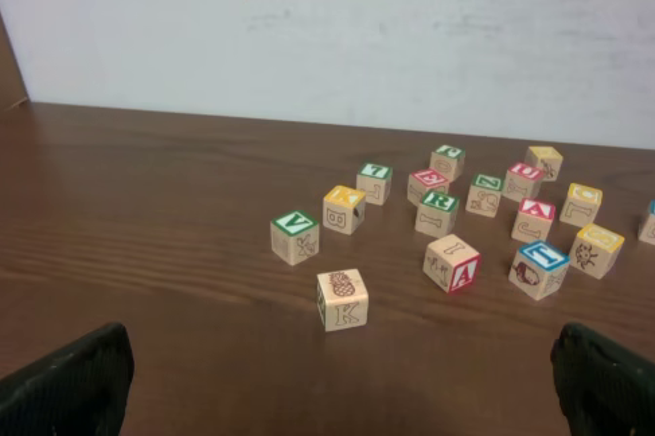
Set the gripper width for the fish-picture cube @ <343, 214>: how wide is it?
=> 37 millimetres
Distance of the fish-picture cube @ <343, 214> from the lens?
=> 392 millimetres
